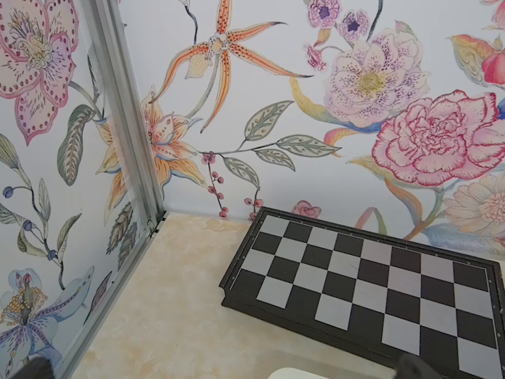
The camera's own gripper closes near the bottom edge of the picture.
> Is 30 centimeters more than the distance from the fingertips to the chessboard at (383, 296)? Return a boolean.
False
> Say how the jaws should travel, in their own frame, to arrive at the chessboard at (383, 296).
Right by 18.6 centimeters, down by 21.1 centimeters and forward by 24.5 centimeters
